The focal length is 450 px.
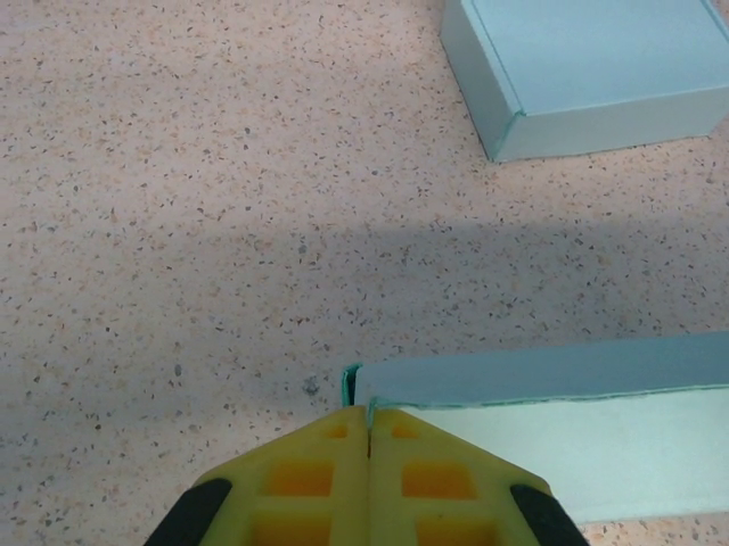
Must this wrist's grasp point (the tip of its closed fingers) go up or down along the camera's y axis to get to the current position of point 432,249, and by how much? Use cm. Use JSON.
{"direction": "up", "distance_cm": 4.7}

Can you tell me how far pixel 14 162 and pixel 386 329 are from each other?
227 mm

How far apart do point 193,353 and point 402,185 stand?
14.3cm

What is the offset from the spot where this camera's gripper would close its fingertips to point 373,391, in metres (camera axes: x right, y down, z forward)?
(0.001, -0.005, 0.015)

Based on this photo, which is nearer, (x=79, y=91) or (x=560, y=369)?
(x=560, y=369)

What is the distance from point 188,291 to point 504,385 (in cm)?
17.0

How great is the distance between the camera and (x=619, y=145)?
0.885 ft

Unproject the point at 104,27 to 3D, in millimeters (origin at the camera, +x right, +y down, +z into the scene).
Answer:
(-168, -158, 284)

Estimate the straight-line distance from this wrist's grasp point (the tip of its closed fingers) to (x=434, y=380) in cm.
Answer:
2.7

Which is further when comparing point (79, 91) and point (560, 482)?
point (79, 91)

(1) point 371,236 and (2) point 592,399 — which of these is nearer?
(2) point 592,399

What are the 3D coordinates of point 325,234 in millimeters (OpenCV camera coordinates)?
(-21, -20, 241)

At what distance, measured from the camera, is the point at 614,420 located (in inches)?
4.18

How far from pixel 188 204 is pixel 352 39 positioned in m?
0.156

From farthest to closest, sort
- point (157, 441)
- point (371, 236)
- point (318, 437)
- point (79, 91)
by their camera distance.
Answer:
1. point (79, 91)
2. point (371, 236)
3. point (157, 441)
4. point (318, 437)

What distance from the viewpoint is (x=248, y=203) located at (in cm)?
24.5

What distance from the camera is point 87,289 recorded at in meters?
0.222

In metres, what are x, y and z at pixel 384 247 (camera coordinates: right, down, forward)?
(0.011, -0.014, 0.240)

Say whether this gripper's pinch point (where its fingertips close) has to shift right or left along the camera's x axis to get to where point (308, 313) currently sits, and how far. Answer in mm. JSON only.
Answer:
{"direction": "left", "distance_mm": 30}

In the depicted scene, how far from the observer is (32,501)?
18.8 cm

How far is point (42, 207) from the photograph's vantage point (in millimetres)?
236

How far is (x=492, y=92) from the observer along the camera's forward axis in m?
0.242

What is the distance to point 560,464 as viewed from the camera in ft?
0.357

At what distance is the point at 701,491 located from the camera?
11.2 cm

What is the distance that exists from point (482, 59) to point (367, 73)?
0.075m

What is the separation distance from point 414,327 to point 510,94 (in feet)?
0.430

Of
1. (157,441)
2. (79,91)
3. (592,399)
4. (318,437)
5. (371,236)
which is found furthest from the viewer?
(79,91)
